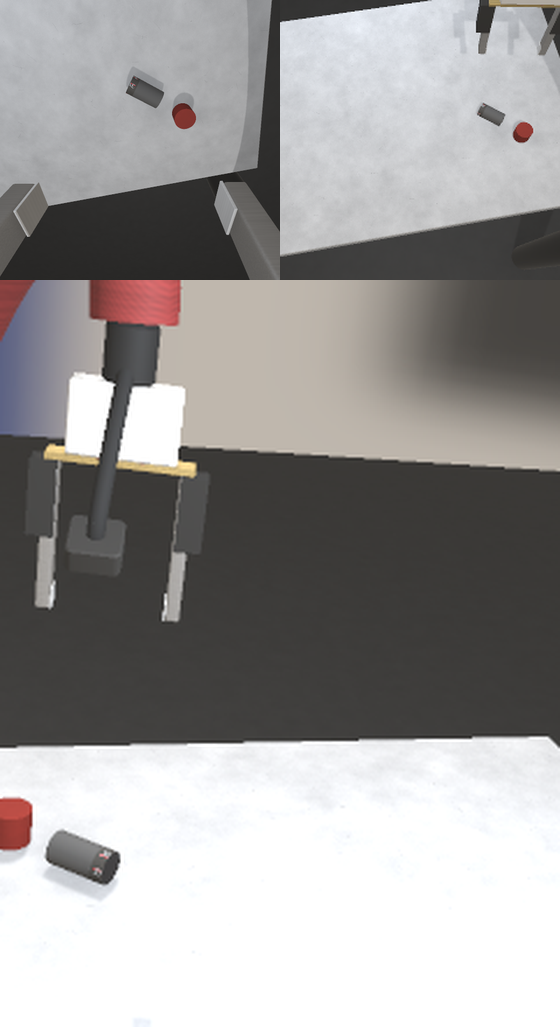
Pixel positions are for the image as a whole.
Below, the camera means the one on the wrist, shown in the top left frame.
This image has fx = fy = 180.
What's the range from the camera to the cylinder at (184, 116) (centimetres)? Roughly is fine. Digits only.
32
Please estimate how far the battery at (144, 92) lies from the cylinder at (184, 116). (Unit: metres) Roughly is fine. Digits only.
0.08
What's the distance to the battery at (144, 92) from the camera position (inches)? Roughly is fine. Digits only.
12
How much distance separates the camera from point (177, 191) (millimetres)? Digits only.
1332
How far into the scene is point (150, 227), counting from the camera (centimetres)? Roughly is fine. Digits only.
154
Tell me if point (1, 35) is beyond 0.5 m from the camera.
No.
